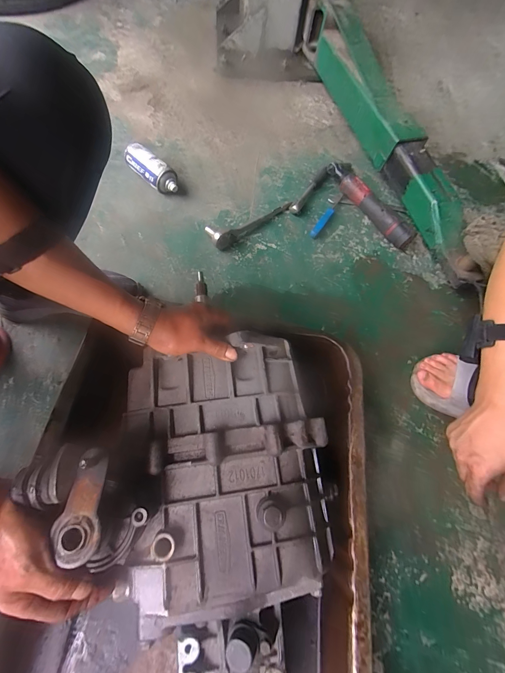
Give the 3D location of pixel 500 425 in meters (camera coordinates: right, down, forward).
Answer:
(0.289, 0.102, 0.352)

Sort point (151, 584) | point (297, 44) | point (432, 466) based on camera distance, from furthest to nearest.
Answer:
point (297, 44)
point (432, 466)
point (151, 584)

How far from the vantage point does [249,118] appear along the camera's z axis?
82.8 cm

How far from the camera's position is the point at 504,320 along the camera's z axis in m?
0.366

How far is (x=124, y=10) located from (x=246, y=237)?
1.134m

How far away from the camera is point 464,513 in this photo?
19.50 inches

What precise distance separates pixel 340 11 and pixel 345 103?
0.206 m

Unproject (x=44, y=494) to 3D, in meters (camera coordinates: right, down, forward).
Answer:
(-0.169, 0.127, 0.235)

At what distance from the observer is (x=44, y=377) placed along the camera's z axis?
52.1 centimetres

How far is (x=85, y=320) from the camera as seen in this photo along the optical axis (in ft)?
1.831

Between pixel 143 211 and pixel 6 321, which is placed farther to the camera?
pixel 143 211

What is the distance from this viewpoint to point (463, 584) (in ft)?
1.504

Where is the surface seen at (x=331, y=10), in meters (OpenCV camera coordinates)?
(0.218, -0.908, 0.759)

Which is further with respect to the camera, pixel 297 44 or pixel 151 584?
pixel 297 44

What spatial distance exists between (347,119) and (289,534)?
3.460 feet

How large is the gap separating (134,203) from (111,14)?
95.7 cm

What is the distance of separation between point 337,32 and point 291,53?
214mm

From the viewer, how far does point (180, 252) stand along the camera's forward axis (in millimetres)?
644

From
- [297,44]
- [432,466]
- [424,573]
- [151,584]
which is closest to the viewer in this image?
[151,584]

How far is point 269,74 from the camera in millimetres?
911

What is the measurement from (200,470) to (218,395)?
8.7 cm

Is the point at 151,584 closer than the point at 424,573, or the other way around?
the point at 151,584

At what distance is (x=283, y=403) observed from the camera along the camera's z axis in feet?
1.231
